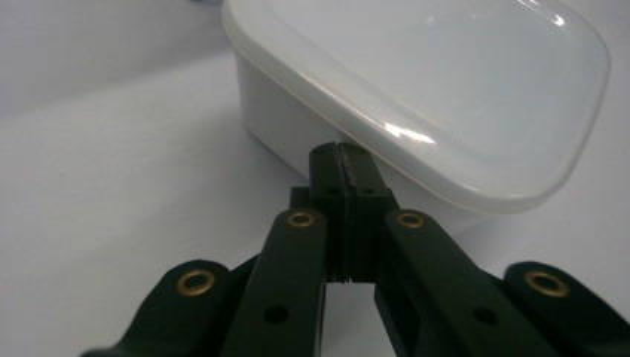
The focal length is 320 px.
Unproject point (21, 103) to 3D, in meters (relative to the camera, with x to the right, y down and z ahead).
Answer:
(-0.131, -0.034, 0.143)

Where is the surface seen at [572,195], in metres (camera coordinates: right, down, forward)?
(0.137, 0.009, 0.170)

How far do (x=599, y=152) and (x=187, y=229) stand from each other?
22.8 cm

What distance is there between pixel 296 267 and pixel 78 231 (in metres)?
0.106

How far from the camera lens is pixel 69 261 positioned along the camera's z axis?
11.7 centimetres

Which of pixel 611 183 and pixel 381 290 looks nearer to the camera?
pixel 381 290

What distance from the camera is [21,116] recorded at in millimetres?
141

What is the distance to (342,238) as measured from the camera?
84 millimetres

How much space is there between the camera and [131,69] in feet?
0.530

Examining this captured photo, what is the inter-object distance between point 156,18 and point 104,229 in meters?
0.123

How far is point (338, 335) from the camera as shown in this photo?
0.393 ft

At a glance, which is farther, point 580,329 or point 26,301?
point 26,301

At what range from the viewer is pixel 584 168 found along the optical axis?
180 mm

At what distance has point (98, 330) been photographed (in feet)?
0.359

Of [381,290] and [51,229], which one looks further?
[51,229]

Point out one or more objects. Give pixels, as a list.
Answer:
- container [416, 89]

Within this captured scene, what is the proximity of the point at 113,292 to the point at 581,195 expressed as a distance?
0.735 feet

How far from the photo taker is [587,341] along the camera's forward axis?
0.049 metres
